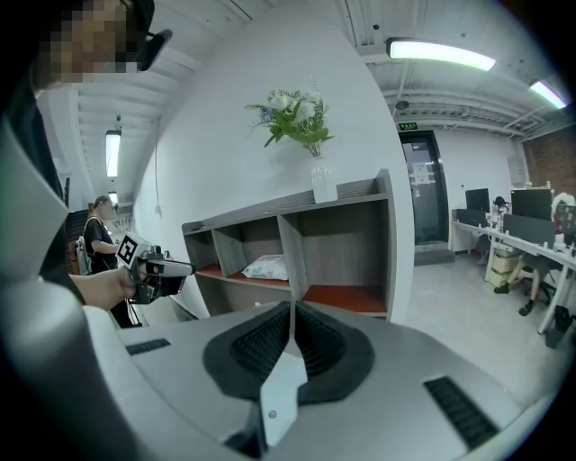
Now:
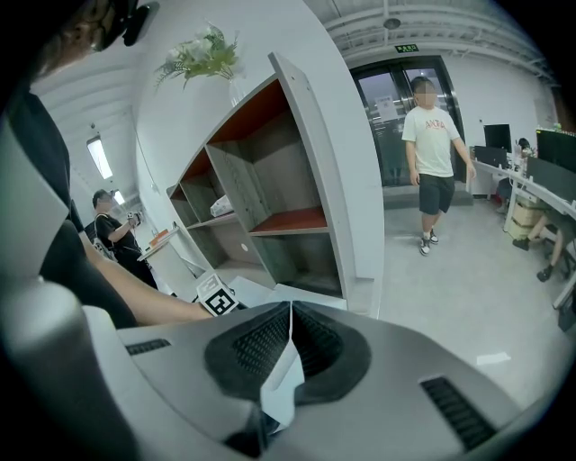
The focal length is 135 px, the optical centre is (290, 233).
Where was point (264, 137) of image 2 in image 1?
[325, 218]
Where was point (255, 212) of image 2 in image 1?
[302, 284]
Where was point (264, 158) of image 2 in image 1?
[319, 236]
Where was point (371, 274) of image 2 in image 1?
hidden
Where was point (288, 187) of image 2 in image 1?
[336, 266]
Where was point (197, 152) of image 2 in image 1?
[262, 216]
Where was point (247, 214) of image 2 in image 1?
[298, 286]
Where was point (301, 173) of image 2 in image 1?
[352, 257]
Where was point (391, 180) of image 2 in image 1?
hidden
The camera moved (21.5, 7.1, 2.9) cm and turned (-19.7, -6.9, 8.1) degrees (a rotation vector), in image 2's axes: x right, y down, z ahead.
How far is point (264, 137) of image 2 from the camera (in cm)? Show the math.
In image 1: (325, 218)
Lens distortion: too large to triangulate
Depth ≈ 33.4 cm
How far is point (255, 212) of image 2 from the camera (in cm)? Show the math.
In image 1: (302, 284)
Lens distortion: small
With the camera's turn undone = (302, 284) rotated by (19.7, 6.9, -8.1) degrees = (321, 233)
Disparity in x = 321 - 255 = 66 px
Pixels from centre = 321 - 290 = 31 px
Depth = (focal length · move right - pixels from centre · move ahead) / disparity = (135 · 21.5 - 31 · 2.9) / 66 = (2902.5 - 89.9) / 66 = 2812.6 / 66 = 42.6 cm
